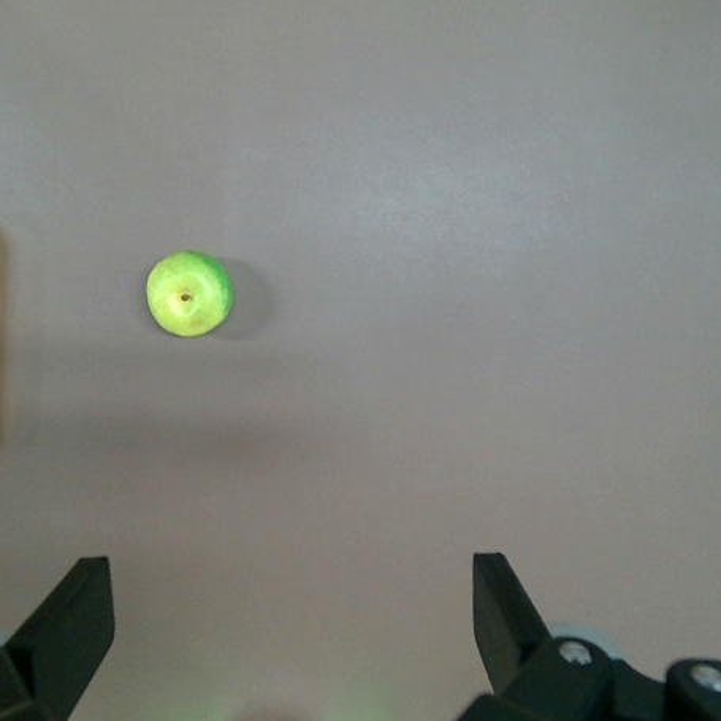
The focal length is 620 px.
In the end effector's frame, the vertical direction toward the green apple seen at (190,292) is up.
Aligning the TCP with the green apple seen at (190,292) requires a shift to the left.
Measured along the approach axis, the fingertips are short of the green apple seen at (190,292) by 16.4 inches.
